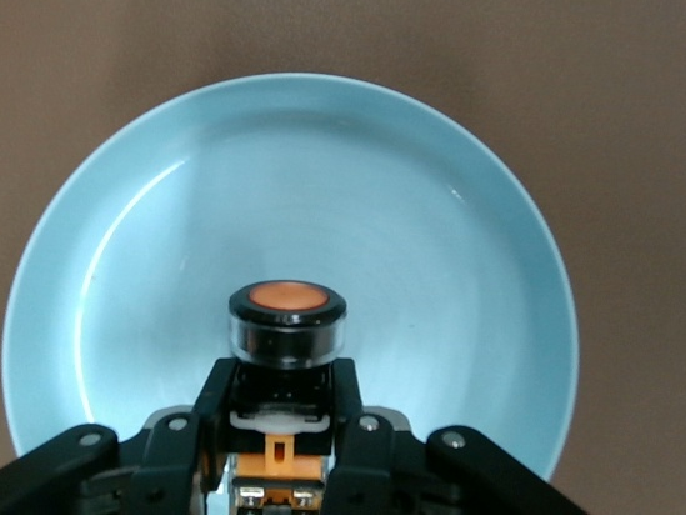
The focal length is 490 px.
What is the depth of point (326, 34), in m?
0.17
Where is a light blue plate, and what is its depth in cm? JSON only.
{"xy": [328, 180], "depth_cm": 16.8}
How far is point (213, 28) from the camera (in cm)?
17.1
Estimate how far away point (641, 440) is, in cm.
18.4
